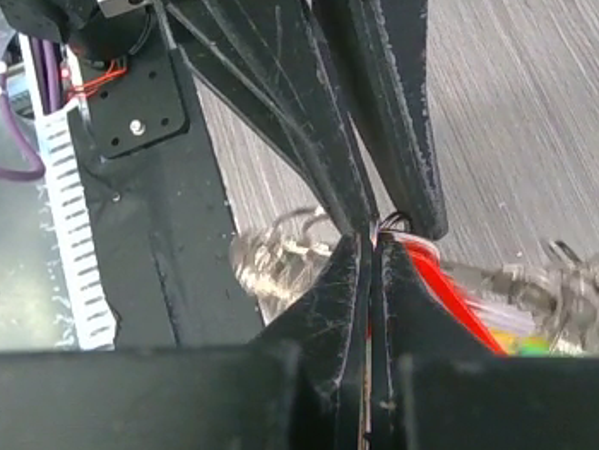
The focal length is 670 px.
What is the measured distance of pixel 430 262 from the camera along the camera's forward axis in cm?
14.5

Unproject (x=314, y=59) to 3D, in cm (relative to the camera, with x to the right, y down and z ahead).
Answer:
(0.3, -3.3, 13.0)

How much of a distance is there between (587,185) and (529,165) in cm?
3.9

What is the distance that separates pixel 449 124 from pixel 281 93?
329mm

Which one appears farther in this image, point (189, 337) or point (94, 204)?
point (94, 204)

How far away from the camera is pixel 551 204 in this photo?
0.41 m

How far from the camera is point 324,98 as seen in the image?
13.5 cm

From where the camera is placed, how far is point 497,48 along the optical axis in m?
0.44

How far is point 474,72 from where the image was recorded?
44.3 cm

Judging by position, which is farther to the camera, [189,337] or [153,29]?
[153,29]

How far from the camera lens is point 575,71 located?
42.4 centimetres

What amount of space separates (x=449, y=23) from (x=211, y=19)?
341 mm

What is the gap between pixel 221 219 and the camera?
18.57 inches

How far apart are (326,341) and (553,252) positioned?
355mm

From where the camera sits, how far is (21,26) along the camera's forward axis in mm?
443

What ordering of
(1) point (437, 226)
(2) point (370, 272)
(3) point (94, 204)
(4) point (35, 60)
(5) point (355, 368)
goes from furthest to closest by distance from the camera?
(4) point (35, 60)
(3) point (94, 204)
(1) point (437, 226)
(2) point (370, 272)
(5) point (355, 368)

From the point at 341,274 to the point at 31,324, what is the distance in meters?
0.43

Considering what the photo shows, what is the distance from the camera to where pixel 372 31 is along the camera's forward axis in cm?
13.1

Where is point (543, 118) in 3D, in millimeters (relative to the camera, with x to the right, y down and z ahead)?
(161, -70, 424)

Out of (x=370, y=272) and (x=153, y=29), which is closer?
(x=370, y=272)

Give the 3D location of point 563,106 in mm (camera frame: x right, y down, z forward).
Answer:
(175, -78, 422)

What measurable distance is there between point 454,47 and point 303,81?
349 mm

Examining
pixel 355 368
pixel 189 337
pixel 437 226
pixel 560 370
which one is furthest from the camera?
pixel 189 337
